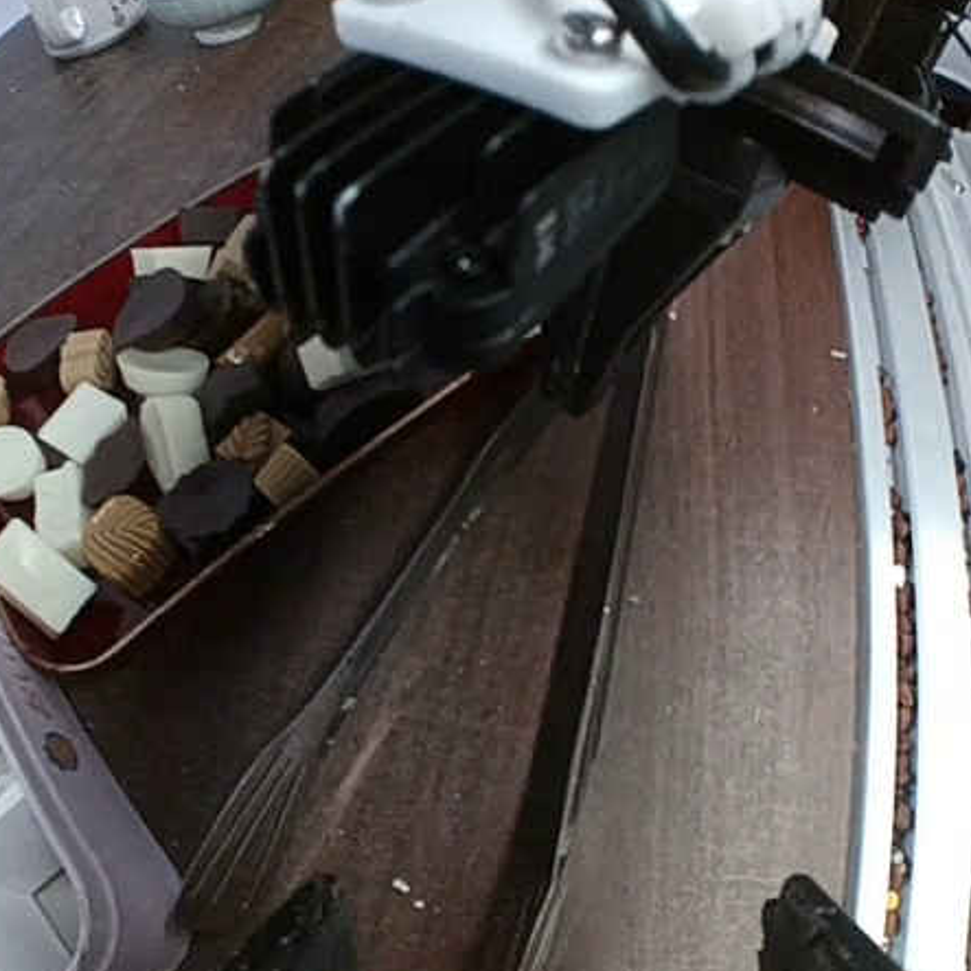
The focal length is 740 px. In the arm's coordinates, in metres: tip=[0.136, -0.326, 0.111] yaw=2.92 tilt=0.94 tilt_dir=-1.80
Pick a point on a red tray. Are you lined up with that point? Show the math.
Red tray: at (110, 621)
Going straight down, the gripper lands at: (552, 915)
Offset right in the picture ~ -0.144 m
Offset up in the picture ~ 0.077 m
Picture right, in the arm's axes = (cos(yaw), sin(yaw)) = (cos(2.92), sin(2.92)) = (-0.976, 0.220)
Picture up, in the arm's axes = (-sin(yaw), cos(yaw)) = (-0.220, -0.976)
Move = offset right * picture right + offset up * picture up = -0.144 * (-0.976, 0.220) + 0.077 * (-0.220, -0.976) = (0.124, -0.107) m
New position = tip + move = (0.136, -0.326) + (0.124, -0.107) = (0.260, -0.433) m
Length of the move = sqrt(0.124**2 + (-0.107)**2) = 0.164 m
Lined up (within 0.02 m)? 0.164 >= 0.02, so no
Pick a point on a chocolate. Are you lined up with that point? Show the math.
Chocolate: at (33, 347)
Going straight down, the gripper lands at: (552, 915)
Offset right in the picture ~ -0.209 m
Offset up in the picture ~ 0.181 m
Picture right, in the arm's axes = (cos(yaw), sin(yaw)) = (cos(2.92), sin(2.92)) = (-0.976, 0.220)
Picture up, in the arm's axes = (-sin(yaw), cos(yaw)) = (-0.220, -0.976)
Move = offset right * picture right + offset up * picture up = -0.209 * (-0.976, 0.220) + 0.181 * (-0.220, -0.976) = (0.164, -0.223) m
New position = tip + move = (0.136, -0.326) + (0.164, -0.223) = (0.300, -0.549) m
Length of the move = sqrt(0.164**2 + (-0.223)**2) = 0.277 m
Lined up (within 0.02 m)? 0.277 >= 0.02, so no
